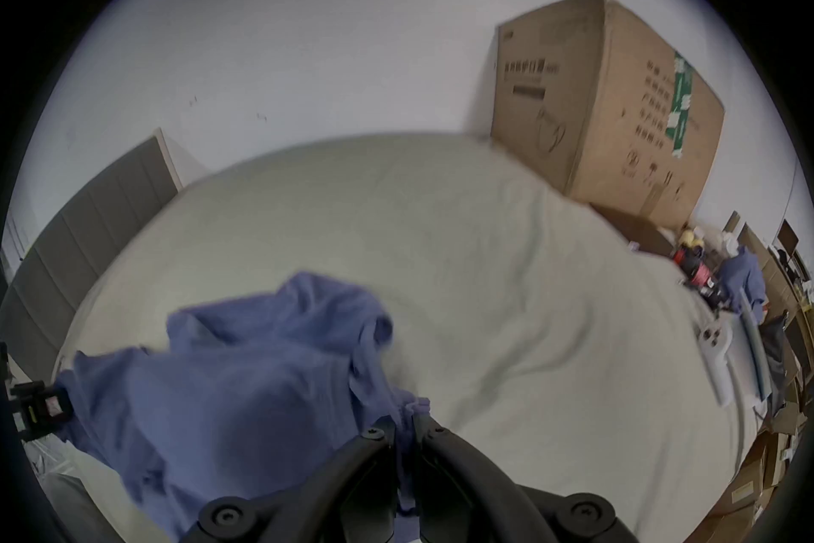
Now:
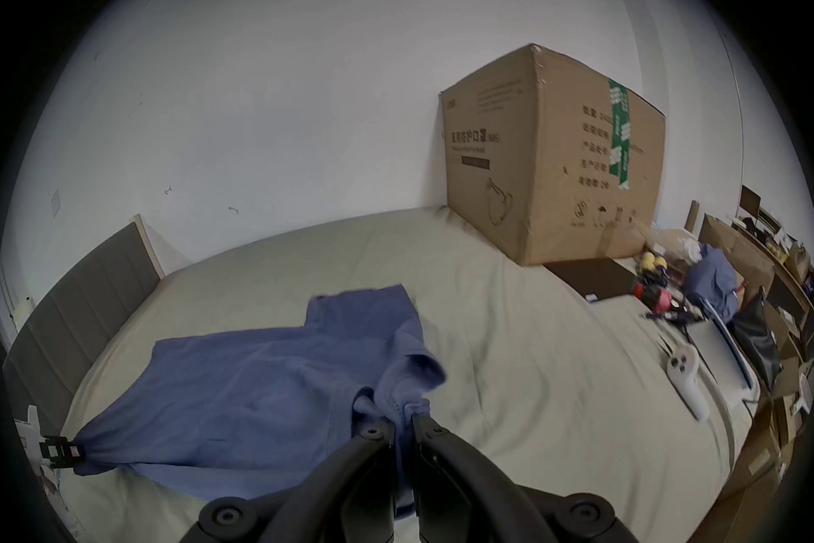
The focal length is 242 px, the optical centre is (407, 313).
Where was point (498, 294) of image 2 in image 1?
[542, 213]
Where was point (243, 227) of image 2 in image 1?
[271, 135]
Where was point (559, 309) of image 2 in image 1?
[603, 243]
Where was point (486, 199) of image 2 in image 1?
[536, 129]
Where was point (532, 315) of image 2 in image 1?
[577, 239]
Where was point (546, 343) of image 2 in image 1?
[590, 267]
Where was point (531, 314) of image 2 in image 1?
[576, 238]
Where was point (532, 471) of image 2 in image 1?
[574, 393]
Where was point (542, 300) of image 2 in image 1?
[586, 230]
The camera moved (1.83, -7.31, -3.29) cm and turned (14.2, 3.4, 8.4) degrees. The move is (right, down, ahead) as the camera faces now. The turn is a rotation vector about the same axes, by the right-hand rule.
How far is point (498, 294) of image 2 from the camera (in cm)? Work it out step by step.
Same point in image 1: (542, 213)
Lens distortion: too large to triangulate
Estimated depth: about 43.1 cm
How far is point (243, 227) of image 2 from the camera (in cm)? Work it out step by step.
Same point in image 1: (271, 135)
Lens distortion: too large to triangulate
Estimated depth: about 87.2 cm
